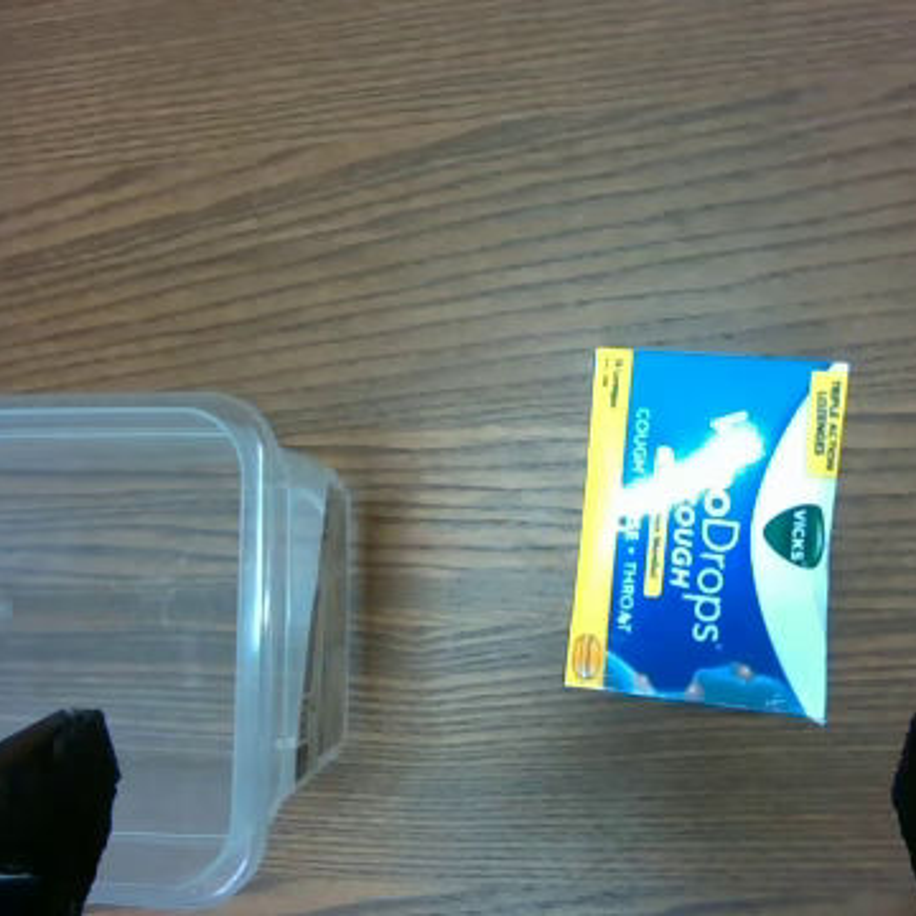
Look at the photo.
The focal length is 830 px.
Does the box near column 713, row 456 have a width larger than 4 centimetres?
Yes.
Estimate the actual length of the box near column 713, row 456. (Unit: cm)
Approximately 11.0 centimetres.
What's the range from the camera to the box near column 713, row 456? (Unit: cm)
Estimated at 26.5 centimetres.
